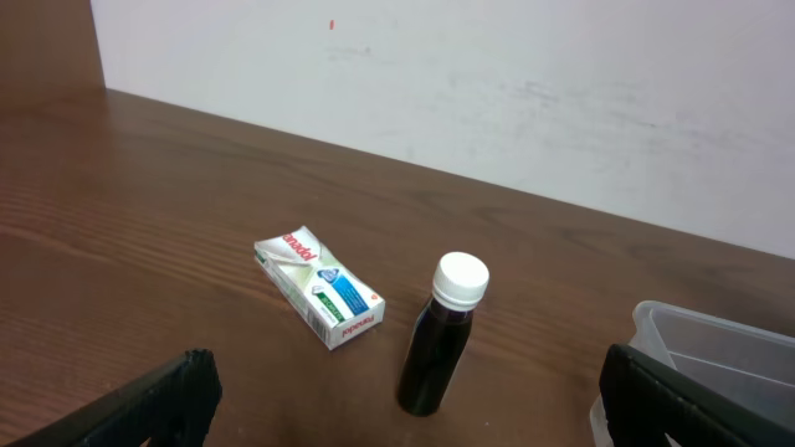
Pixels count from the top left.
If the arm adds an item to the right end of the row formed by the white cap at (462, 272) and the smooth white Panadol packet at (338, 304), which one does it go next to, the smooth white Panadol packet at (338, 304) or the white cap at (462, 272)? the white cap
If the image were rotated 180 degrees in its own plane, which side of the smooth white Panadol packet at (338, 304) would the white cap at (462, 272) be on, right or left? left
